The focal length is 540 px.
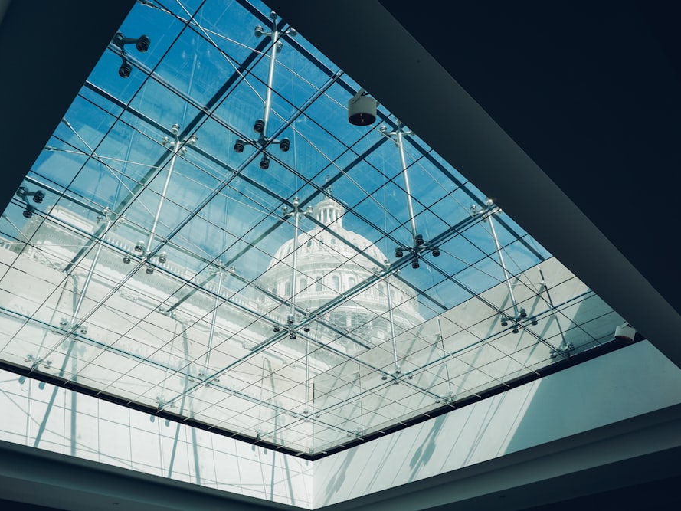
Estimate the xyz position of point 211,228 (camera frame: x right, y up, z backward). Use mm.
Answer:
(-3713, 774, -15582)

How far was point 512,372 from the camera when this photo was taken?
2116 centimetres

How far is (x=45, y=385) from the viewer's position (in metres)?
19.8

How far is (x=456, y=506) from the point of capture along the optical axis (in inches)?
893

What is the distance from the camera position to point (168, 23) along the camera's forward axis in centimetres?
1077

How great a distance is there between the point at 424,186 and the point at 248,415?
46.2ft

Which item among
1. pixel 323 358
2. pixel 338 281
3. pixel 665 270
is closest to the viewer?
pixel 665 270

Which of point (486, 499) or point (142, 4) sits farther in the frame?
point (486, 499)

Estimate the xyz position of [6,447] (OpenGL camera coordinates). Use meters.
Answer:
(-11.40, -6.56, -18.33)

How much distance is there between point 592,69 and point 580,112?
27.4 inches

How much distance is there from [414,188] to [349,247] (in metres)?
2.93

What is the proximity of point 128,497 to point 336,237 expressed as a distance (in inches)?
548

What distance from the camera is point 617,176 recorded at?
8257mm

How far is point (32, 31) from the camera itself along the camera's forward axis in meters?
7.48

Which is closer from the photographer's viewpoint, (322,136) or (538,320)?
(322,136)

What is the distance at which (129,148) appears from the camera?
1326cm

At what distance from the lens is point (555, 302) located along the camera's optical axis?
1809cm

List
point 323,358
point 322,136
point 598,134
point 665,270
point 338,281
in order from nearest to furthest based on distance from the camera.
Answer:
point 598,134 < point 665,270 < point 322,136 < point 338,281 < point 323,358

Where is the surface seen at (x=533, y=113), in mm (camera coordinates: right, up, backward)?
(2581, 1906, -7297)

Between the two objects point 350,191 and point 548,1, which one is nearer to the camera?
point 548,1

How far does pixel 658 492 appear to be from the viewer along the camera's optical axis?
65.9 feet

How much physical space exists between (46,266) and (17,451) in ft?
24.1

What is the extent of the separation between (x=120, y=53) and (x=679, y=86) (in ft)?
32.9
